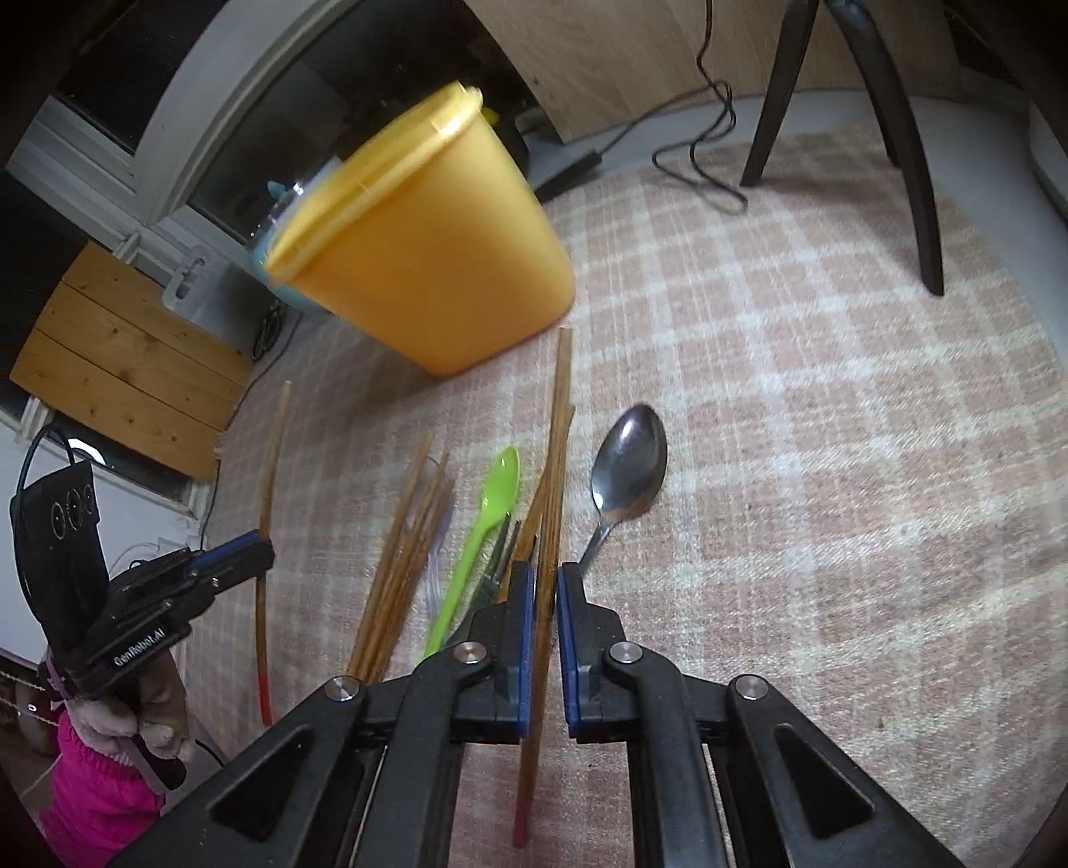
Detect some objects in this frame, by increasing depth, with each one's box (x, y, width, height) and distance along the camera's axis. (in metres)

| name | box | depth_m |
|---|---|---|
| yellow plastic container | [264, 83, 310, 292] | 0.167 |
| metal spoon | [579, 403, 89, 173] | 0.170 |
| green plastic spoon | [425, 447, 95, 210] | 0.208 |

